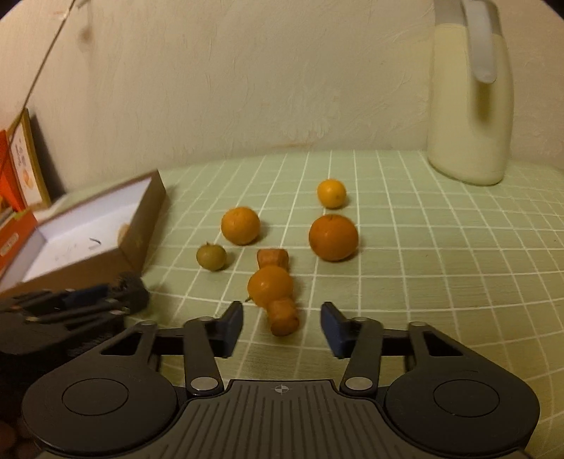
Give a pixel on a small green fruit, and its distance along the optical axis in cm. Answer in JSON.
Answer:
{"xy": [211, 256], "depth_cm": 23.2}

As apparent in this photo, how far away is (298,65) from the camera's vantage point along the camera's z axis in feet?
1.176

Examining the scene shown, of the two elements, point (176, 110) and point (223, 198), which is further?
point (176, 110)

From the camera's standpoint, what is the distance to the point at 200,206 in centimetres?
35.0

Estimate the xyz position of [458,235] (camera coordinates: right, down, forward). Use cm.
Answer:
(17.8, -0.8, 22.2)

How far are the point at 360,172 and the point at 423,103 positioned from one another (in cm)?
18.3

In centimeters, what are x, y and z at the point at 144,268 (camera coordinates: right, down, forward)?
(-15.4, 2.8, 26.7)

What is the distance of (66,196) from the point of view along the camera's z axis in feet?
1.972

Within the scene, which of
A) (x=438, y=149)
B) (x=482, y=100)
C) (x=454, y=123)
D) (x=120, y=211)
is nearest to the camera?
(x=482, y=100)

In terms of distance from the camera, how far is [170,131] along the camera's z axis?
0.475m

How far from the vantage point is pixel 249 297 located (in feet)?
0.699

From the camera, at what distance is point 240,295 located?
21.7cm

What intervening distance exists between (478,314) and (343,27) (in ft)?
1.375

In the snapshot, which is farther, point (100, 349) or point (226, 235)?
point (226, 235)

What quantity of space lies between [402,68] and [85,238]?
1.936ft

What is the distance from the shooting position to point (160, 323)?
0.205 m

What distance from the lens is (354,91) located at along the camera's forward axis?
1.209ft

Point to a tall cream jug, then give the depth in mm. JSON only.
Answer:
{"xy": [469, 99], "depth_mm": 219}

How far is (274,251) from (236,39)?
375 mm

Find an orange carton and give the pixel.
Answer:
(8, 182)
